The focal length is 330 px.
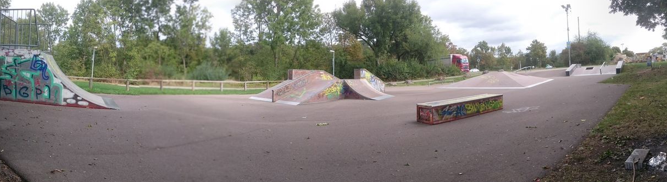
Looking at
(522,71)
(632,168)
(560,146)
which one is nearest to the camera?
(632,168)

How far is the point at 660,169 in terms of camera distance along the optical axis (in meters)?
4.23

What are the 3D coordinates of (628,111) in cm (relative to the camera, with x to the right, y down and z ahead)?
(762, 52, 843)

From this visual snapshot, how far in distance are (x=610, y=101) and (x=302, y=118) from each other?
10538mm

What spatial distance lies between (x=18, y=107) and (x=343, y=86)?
11066 millimetres

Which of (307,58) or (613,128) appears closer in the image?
(307,58)

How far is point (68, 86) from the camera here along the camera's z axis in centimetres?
301

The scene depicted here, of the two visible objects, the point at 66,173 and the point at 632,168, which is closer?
the point at 66,173

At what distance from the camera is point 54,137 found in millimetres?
3401

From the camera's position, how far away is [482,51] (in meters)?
70.0

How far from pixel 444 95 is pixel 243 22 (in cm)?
1461

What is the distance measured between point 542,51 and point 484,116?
194ft

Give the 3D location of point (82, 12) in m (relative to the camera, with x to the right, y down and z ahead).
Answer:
(-1.71, -0.53, 2.24)

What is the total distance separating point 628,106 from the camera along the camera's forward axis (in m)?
9.16

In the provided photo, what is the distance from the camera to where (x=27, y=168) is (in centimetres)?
358

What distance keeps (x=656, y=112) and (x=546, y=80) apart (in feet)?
62.0

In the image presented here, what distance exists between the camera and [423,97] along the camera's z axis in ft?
49.0

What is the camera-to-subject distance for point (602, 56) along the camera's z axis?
44.3 meters

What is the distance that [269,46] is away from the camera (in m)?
2.93

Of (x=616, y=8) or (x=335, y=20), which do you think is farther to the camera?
(x=616, y=8)

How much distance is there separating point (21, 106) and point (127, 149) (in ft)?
8.96

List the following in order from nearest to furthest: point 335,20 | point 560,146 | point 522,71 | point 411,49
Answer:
point 560,146, point 335,20, point 411,49, point 522,71

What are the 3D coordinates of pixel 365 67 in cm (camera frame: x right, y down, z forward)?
(169, -125, 1745)
